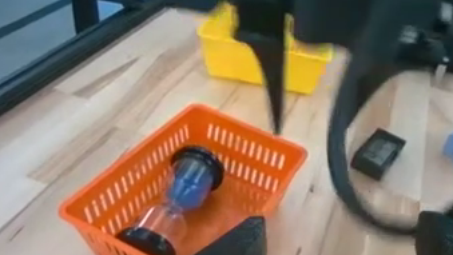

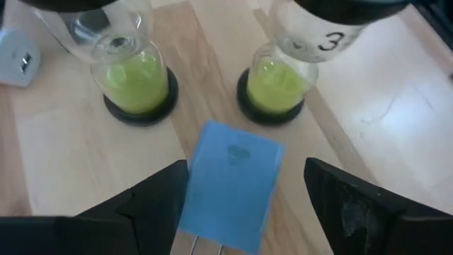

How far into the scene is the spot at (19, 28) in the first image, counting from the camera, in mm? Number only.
2327
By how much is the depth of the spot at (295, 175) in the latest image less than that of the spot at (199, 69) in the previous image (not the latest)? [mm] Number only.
406
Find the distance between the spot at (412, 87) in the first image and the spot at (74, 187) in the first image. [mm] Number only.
424
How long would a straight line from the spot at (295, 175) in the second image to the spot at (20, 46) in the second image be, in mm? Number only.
181
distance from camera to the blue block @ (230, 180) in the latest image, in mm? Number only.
120
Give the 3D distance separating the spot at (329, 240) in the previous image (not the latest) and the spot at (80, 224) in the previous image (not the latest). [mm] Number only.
187
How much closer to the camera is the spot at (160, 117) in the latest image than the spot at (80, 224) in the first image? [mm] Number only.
147
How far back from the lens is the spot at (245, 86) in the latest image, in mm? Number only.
148
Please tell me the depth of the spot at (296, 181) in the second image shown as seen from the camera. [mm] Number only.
139
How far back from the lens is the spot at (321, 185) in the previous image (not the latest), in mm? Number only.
398
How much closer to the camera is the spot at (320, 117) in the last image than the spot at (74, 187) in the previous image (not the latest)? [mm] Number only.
228
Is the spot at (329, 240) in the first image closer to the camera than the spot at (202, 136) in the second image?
no
